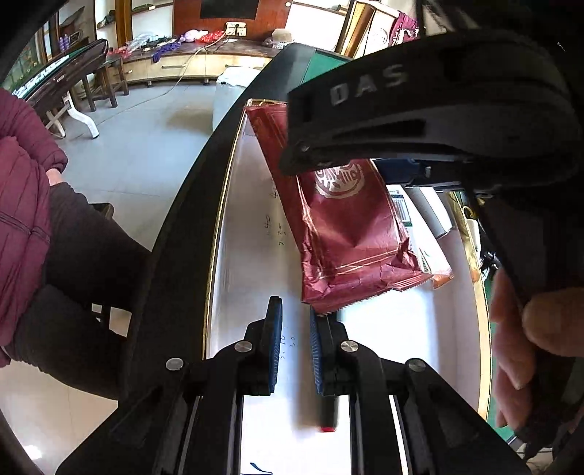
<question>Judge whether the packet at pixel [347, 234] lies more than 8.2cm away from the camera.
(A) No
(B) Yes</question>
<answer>B</answer>
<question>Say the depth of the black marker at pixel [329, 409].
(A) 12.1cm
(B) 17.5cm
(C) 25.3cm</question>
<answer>A</answer>
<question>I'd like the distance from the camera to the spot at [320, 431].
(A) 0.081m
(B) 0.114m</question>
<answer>B</answer>
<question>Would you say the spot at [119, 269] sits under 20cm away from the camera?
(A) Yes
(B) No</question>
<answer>B</answer>
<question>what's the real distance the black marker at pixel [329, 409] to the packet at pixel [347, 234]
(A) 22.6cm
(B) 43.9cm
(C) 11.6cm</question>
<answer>C</answer>
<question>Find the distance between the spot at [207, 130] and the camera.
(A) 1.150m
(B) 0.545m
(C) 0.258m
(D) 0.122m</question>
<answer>A</answer>
